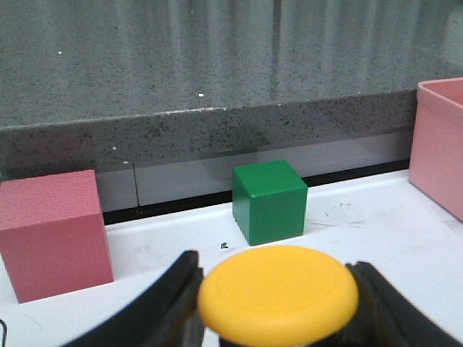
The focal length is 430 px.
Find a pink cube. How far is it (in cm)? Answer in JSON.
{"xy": [53, 240], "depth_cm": 27.2}
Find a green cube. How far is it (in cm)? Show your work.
Pixel: (269, 191)
Opposite edges: (264, 163), (275, 239)
Apparent span = √((275 − 264)² + (239 − 163)²) = 77 px
Real span ≈ 6.5 cm
Distance from the camera = focal length × real span / apparent span = 430 × 6.5 / 77 = 36.3 cm
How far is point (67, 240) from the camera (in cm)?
27.5
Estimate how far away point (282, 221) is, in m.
0.35
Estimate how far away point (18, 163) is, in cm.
31.0
